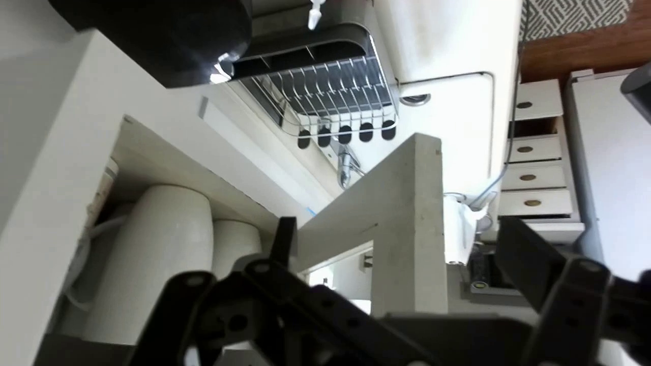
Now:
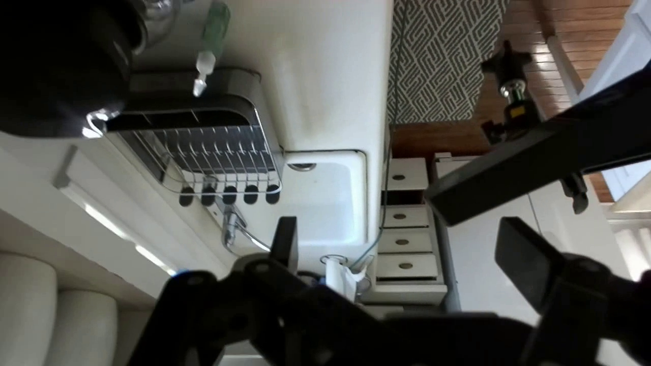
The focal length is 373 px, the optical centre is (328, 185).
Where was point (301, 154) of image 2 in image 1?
[417, 85]
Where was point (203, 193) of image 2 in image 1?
[319, 134]
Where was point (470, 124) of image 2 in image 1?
[622, 29]
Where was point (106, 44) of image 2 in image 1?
out of view
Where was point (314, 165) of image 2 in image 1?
[429, 98]
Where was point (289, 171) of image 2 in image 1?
[403, 106]
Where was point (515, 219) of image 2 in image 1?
on the gripper
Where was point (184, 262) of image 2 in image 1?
[306, 203]
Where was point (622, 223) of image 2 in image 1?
out of view
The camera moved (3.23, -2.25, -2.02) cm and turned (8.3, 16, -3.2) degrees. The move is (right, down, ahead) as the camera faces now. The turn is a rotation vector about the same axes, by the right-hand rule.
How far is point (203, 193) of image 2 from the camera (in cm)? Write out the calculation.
In image 1: (319, 134)
Lens distortion: small
Corrected for the turn = (319, 134) rotated by (-8.3, -16, 3.2) degrees = (213, 184)
Parallax in x = 213 - 203 = 10 px
Pixels from centre = 213 - 328 = -115 px
Depth = (focal length × move right - pixels from centre × move ahead) / parallax = (373 × 3.23 - (-115) × (-2.02)) / 10 = (1204.79 - 232.3) / 10 = 972.49 / 10 = 97.2 cm
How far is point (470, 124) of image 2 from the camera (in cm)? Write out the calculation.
In image 1: (622, 29)
Lens distortion: small
Corrected for the turn = (622, 29) rotated by (-8.3, -16, 3.2) degrees = (478, 118)
Parallax in x = 478 - 470 = 8 px, too small to triangulate
Estimated depth ≈ 193.7 cm
